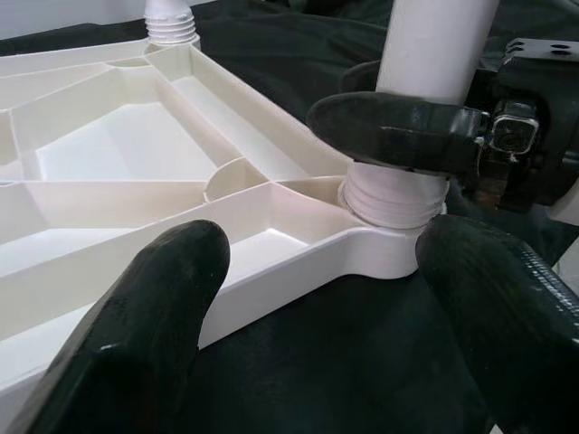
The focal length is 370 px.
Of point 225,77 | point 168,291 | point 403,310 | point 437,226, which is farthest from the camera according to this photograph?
point 225,77

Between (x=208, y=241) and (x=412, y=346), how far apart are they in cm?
10.6

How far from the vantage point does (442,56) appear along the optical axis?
0.111 meters

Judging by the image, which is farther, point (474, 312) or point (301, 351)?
point (301, 351)

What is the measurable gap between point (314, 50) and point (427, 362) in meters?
0.356

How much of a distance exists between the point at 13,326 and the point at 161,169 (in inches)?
4.58

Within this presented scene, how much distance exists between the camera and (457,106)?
111mm

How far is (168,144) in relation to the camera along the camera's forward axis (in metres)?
0.251

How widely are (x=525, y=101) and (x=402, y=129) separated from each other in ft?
0.121

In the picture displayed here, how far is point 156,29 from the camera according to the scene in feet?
1.110

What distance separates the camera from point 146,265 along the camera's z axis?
70 millimetres

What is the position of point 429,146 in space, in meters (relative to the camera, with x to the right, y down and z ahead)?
(0.042, -0.022, 0.115)

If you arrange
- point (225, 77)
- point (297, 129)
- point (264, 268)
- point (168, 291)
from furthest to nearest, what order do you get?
point (225, 77) → point (297, 129) → point (264, 268) → point (168, 291)

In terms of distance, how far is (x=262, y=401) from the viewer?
13.4 centimetres

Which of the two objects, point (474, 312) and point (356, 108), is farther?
point (356, 108)

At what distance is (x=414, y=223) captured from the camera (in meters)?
0.145

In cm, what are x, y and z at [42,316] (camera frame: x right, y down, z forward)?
(-9.7, 3.9, 14.2)

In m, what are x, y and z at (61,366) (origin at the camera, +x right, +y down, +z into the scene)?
(-0.035, 0.023, 0.055)

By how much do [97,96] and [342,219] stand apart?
0.232 m

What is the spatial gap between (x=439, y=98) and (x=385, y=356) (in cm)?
10.0

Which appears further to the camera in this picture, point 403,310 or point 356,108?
point 403,310

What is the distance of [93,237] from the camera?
0.178m

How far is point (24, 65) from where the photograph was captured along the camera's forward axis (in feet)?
0.991
